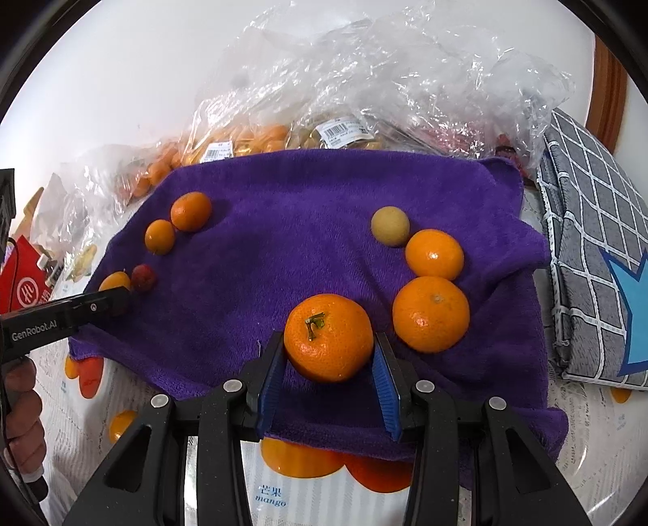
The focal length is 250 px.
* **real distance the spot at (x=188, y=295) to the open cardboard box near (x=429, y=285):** Not in the image
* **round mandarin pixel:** (x=328, y=338)
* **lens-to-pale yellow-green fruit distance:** 6.1 inches
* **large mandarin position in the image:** (x=431, y=314)
